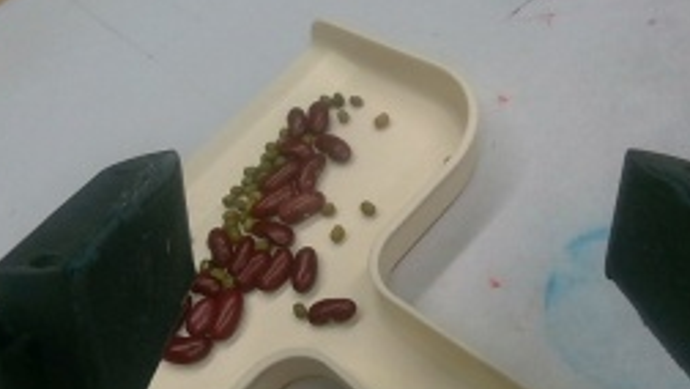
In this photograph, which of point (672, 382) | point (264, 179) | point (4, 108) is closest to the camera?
point (672, 382)

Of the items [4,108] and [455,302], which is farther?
[4,108]

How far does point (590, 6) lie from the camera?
0.731 ft

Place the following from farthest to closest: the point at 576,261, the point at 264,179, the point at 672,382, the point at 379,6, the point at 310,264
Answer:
the point at 379,6 > the point at 264,179 > the point at 310,264 > the point at 576,261 > the point at 672,382

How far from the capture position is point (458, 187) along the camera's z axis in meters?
0.187

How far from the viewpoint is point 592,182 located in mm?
177

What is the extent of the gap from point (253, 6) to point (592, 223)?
195mm

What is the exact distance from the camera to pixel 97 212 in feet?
0.267

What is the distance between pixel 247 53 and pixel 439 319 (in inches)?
6.25

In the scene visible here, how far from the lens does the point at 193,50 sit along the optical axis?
285 mm

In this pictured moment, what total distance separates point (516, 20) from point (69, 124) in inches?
7.88

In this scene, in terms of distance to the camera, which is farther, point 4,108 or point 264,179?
point 4,108

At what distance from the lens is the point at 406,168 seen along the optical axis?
0.203 meters

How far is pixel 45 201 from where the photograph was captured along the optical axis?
25.0cm

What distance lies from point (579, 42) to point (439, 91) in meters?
0.054

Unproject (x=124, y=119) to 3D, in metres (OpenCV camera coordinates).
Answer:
(-0.097, -0.033, 0.268)

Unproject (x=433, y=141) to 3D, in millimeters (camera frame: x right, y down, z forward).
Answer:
(31, -18, 207)

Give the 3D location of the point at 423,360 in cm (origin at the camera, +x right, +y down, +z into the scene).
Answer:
(2.1, 4.5, 16.0)

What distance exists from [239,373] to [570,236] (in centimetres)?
10.5

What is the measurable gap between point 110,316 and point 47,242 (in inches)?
0.47

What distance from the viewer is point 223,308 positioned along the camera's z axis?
0.607ft

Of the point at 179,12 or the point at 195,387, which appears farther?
the point at 179,12

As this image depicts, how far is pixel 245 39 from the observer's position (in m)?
0.277
